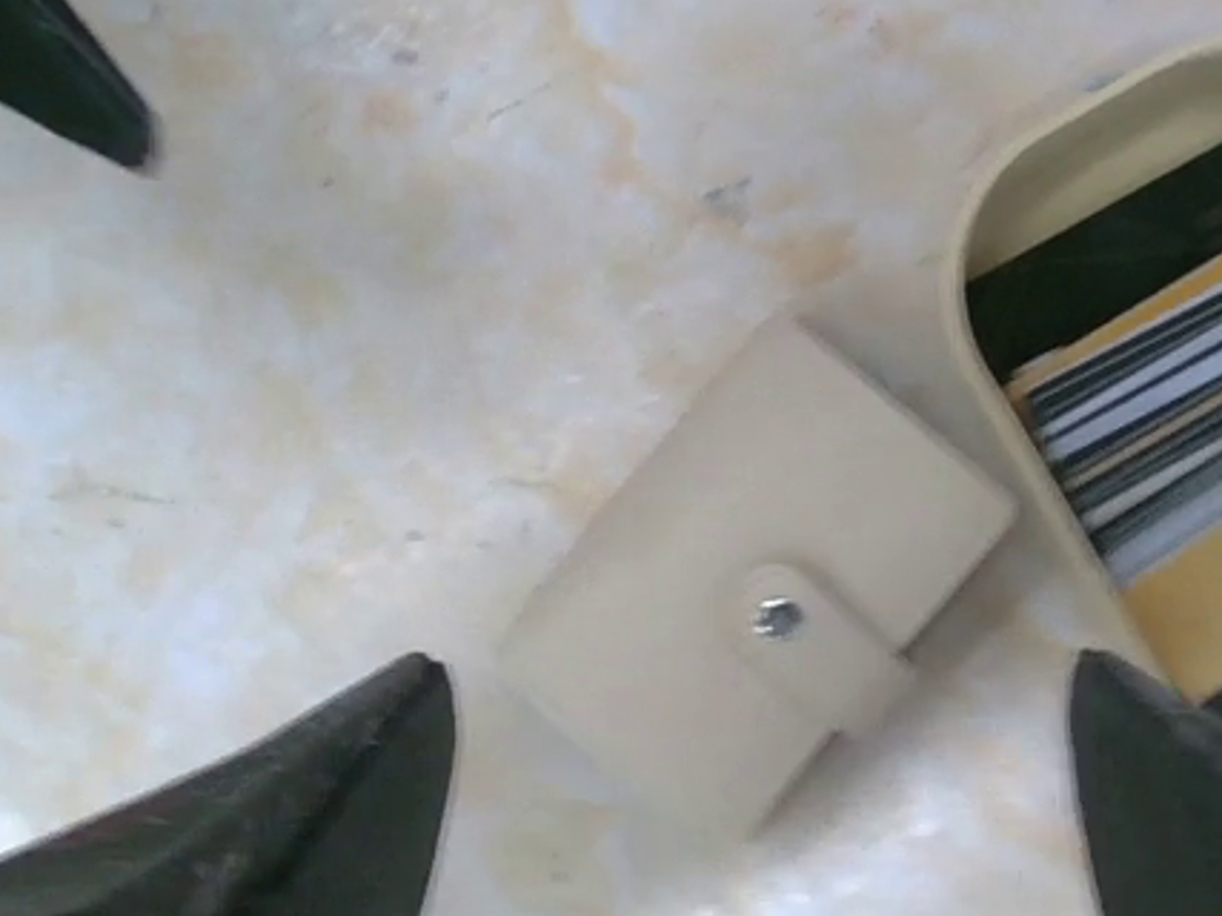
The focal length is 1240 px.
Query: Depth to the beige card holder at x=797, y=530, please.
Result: Roughly 27.7 cm
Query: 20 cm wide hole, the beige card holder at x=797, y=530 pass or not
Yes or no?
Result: Yes
